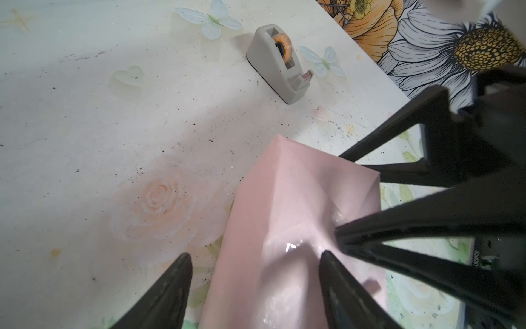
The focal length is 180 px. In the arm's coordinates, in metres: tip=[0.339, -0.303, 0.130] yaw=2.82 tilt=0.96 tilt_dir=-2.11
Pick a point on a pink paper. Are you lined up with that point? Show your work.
Pink paper: at (304, 191)
Where the gripper would land if lowered vertically: (254, 265)
Gap right in the picture ≈ 0.026 m
Gap up in the picture ≈ 0.035 m
Picture right, in the arm's axes = (cos(yaw), sin(yaw)) = (cos(2.82), sin(2.82)) = (-0.949, 0.316)
Picture up, in the arm's axes = (-sin(yaw), cos(yaw)) = (-0.316, -0.949)
Move = gap right · picture right + gap up · picture up = 0.026 · (-0.949, 0.316) + 0.035 · (-0.316, -0.949) = (-0.036, -0.025) m
Goal = tip + move = (0.339, -0.303) + (-0.036, -0.025) = (0.303, -0.328) m
Distance to move = √((-0.036)² + (-0.025)²) = 0.044 m
Lined up (within 0.02 m)? 0.044 ≥ 0.02, so no
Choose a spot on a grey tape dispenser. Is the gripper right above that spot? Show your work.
Grey tape dispenser: at (271, 55)
Where the gripper would land if lowered vertically: (254, 265)
Gap right in the picture ≈ 0.051 m
Gap up in the picture ≈ 0.268 m
Picture right, in the arm's axes = (cos(yaw), sin(yaw)) = (cos(2.82), sin(2.82)) = (-0.949, 0.316)
Picture up, in the arm's axes = (-sin(yaw), cos(yaw)) = (-0.316, -0.949)
Move = gap right · picture right + gap up · picture up = 0.051 · (-0.949, 0.316) + 0.268 · (-0.316, -0.949) = (-0.133, -0.238) m
Goal = tip + move = (0.339, -0.303) + (-0.133, -0.238) = (0.206, -0.541) m
Distance to move = √((-0.133)² + (-0.238)²) = 0.273 m
Lined up (within 0.02 m)? 0.273 ≥ 0.02, so no
